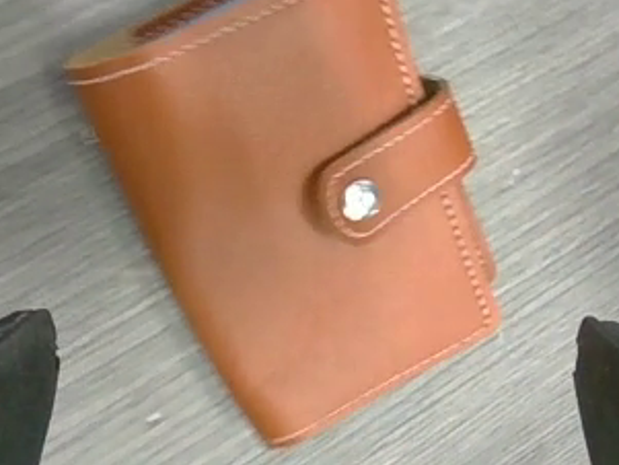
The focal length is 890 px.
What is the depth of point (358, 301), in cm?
21.6
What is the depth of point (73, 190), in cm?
20.5
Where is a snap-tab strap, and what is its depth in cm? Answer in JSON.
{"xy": [410, 159], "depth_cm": 21.0}
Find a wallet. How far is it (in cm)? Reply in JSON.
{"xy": [282, 140], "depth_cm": 19.8}
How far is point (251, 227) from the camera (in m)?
0.20
